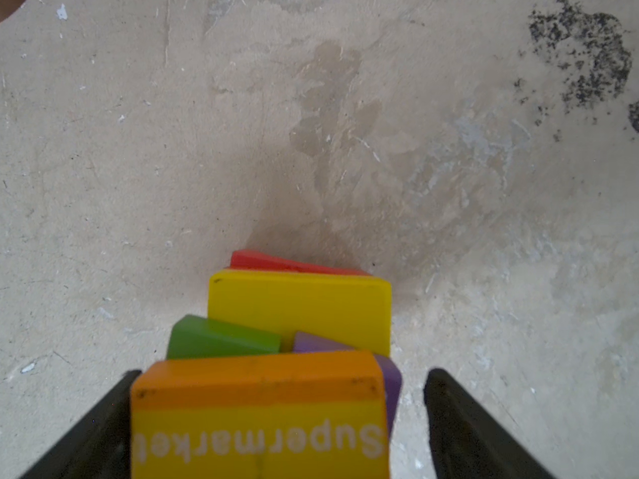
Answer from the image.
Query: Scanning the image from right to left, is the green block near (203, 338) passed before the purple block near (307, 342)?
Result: no
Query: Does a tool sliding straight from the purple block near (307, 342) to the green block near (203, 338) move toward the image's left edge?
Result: yes
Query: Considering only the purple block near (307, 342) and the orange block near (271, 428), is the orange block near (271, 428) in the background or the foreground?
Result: the foreground
